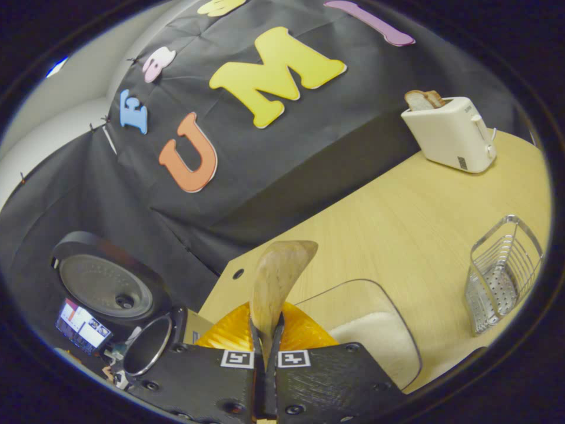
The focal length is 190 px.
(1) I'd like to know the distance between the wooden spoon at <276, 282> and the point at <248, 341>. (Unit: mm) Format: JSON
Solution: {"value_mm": 41}
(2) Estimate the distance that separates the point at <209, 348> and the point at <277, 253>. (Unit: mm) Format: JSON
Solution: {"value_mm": 67}
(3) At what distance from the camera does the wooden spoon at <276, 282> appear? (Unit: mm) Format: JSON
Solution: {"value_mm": 98}
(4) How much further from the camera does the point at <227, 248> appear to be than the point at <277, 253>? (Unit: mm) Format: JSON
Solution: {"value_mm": 829}
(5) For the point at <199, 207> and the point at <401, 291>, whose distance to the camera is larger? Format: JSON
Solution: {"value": "point at <199, 207>"}
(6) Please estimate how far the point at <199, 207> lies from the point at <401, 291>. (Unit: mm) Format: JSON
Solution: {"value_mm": 820}
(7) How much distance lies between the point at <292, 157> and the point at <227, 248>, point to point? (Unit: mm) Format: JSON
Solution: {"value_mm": 611}
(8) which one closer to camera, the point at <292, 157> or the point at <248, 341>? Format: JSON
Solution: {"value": "point at <248, 341>"}
